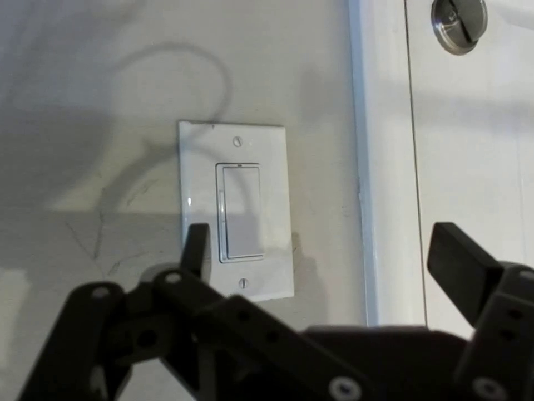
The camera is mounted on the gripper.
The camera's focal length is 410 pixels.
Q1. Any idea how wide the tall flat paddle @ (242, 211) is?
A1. 3.1 centimetres

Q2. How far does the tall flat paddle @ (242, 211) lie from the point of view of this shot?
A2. 27.7 centimetres

